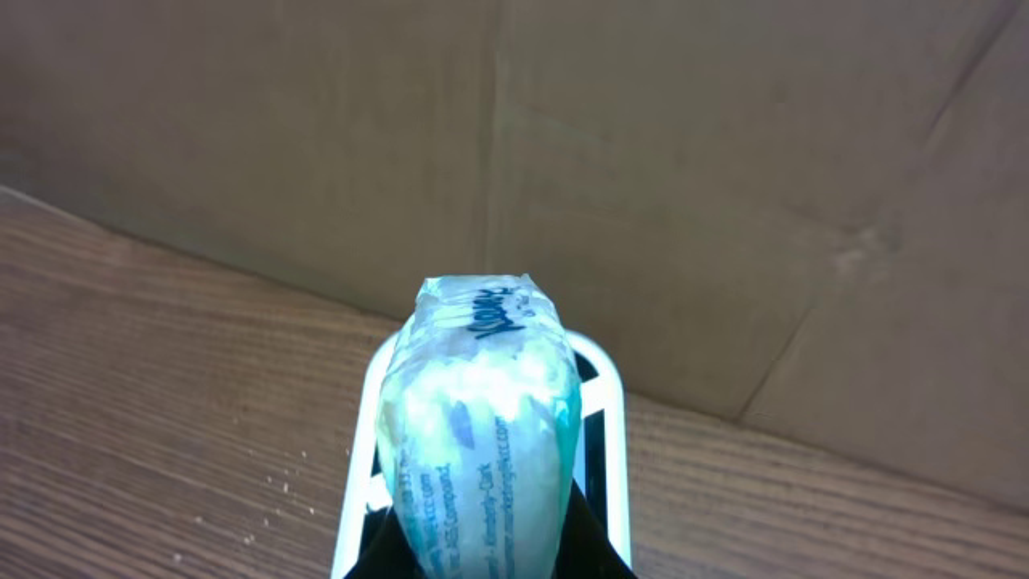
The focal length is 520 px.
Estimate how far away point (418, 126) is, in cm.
22.0
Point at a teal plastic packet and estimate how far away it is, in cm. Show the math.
Location: (479, 402)
Endpoints: (377, 427), (578, 427)
Size in pixels = 578 − 377 = 201 px
Actual size ≈ 2.7 cm
Distance from the camera = focal length × actual size / size in pixels = 520 × 2.7 / 201 = 7.0 cm
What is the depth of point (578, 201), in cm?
21.7
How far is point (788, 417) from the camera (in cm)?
25.1
